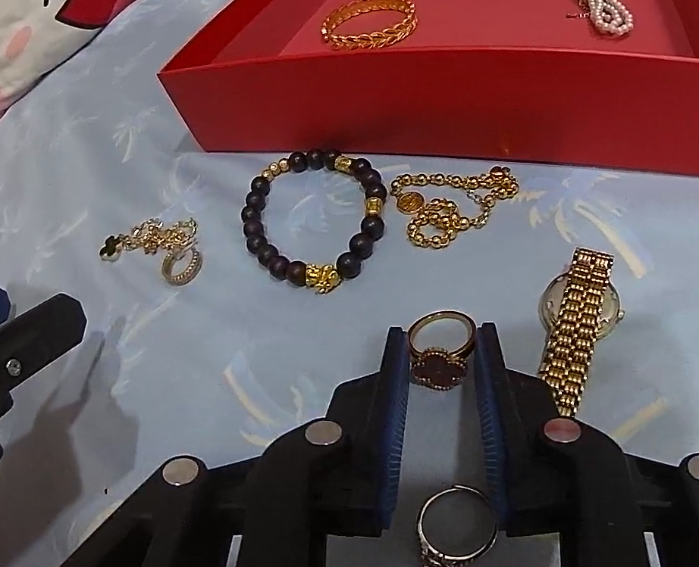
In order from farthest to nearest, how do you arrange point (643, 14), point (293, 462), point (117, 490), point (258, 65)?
point (643, 14) > point (258, 65) > point (117, 490) > point (293, 462)

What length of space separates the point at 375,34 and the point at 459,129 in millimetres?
108

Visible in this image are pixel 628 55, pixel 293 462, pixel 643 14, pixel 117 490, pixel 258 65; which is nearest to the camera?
pixel 293 462

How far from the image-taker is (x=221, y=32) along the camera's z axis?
0.21m

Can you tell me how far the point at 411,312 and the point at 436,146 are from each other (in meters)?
0.07

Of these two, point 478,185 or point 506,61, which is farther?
point 478,185

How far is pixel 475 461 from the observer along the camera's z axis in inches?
4.37

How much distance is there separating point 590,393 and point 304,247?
0.11 metres

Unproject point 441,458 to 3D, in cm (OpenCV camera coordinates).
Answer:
(2.2, 4.6, 11.4)

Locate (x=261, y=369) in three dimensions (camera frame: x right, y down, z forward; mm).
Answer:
(-28, 27, 146)

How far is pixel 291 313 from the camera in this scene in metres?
0.15

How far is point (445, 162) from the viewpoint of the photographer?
170 mm

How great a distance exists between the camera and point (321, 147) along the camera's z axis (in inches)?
7.49

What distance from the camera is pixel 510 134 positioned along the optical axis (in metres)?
0.15

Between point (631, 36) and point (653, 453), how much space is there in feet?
0.66

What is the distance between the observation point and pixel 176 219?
0.20 meters

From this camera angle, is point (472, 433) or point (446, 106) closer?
point (472, 433)

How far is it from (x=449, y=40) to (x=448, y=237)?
13.2cm

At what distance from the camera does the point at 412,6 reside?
23.4cm

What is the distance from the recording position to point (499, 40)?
0.675 feet

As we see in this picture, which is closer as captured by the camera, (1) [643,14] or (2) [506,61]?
(2) [506,61]

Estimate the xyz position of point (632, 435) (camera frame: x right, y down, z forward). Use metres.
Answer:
(0.069, 0.041, 0.100)

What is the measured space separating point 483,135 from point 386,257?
5.5 centimetres
